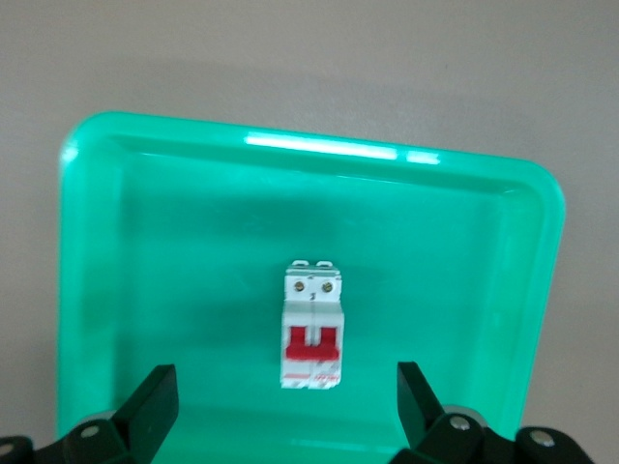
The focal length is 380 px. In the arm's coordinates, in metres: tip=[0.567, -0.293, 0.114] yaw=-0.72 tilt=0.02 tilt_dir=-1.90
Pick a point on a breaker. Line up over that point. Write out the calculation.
Breaker: pixel (311, 338)
Going straight down, the gripper lands at: (291, 323)
Offset right in the picture ≈ 0.012 m
Offset up in the picture ≈ -0.009 m
Picture right, in the arm's axes = (cos(yaw), sin(yaw)) = (cos(-0.72), sin(-0.72)) = (0.752, -0.659)
Picture up, in the arm's axes = (-sin(yaw), cos(yaw)) = (0.659, 0.752)
Move = offset right * picture right + offset up * picture up = 0.012 * (0.752, -0.659) + (-0.009) * (0.659, 0.752) = (0.003, -0.015) m
Goal = tip + move = (0.567, -0.293) + (0.003, -0.015) = (0.570, -0.308) m
Length of the move = sqrt(0.003^2 + (-0.015)^2) = 0.015 m
Already lined up (within 0.02 m)? 0.015 < 0.02, so yes
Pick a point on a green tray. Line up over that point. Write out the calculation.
Green tray: pixel (146, 243)
Going straight down, the gripper lands at: (291, 323)
Offset right in the picture ≈ -0.109 m
Offset up in the picture ≈ 0.038 m
Picture right, in the arm's axes = (cos(yaw), sin(yaw)) = (cos(-0.72), sin(-0.72)) = (0.752, -0.659)
Picture up, in the arm's axes = (-sin(yaw), cos(yaw)) = (0.659, 0.752)
Move = offset right * picture right + offset up * picture up = -0.109 * (0.752, -0.659) + 0.038 * (0.659, 0.752) = (-0.057, 0.100) m
Goal = tip + move = (0.567, -0.293) + (-0.057, 0.100) = (0.510, -0.193) m
Length of the move = sqrt((-0.057)^2 + 0.100^2) = 0.115 m
Already lined up (within 0.02 m)? 0.115 >= 0.02, so no
